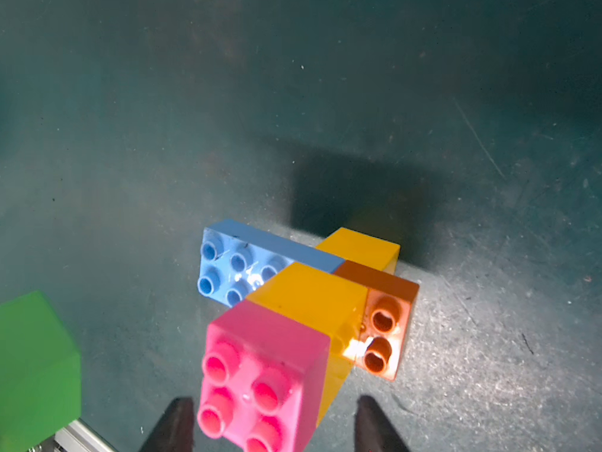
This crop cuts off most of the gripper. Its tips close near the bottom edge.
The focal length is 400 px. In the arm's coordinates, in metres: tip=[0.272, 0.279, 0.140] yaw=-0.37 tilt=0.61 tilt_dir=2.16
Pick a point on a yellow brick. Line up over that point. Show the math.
Yellow brick: pixel (313, 295)
Spot straight below the gripper: (288, 393)
Offset right in the picture ≈ -0.008 m, after correcting for the viewing angle (in raw pixels, the point is right of the landing spot)
Offset up in the picture ≈ 0.013 m
Picture right, in the arm's axes = (cos(yaw), sin(yaw)) = (cos(-0.37), sin(-0.37)) = (0.932, -0.362)
Picture up, in the arm's axes = (-sin(yaw), cos(yaw)) = (0.362, 0.932)
Move = offset right × picture right + offset up × picture up = -0.008 × (0.932, -0.362) + 0.013 × (0.362, 0.932) = (-0.003, 0.015) m
Goal = tip + move = (0.272, 0.279) + (-0.003, 0.015) = (0.269, 0.294) m
Length of the move = √((-0.003)² + 0.015²) = 0.015 m
Lined up to begin with (within 0.02 m)? 0.015 < 0.02, so yes
